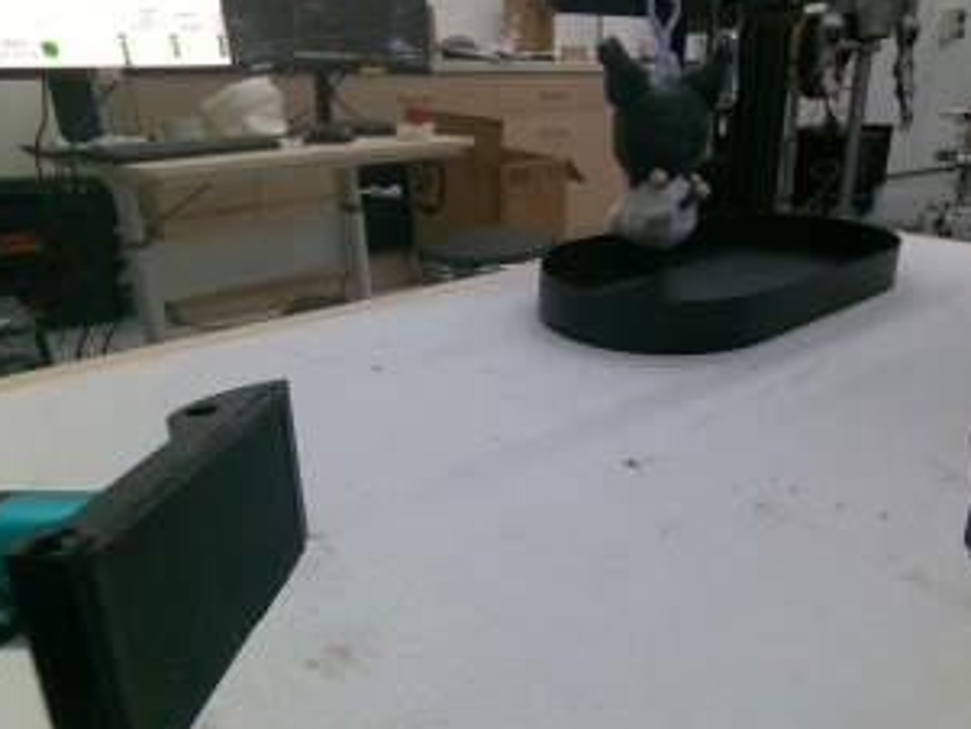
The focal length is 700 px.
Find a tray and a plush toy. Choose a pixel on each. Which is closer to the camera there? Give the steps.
Tray: pixel (762, 295), depth: about 37.1 cm
Plush toy: pixel (662, 117), depth: about 43.4 cm
Compare the depths: 37.1 < 43.4
Answer: tray
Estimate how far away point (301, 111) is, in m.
1.956
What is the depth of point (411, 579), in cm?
20.3
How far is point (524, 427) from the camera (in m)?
0.293
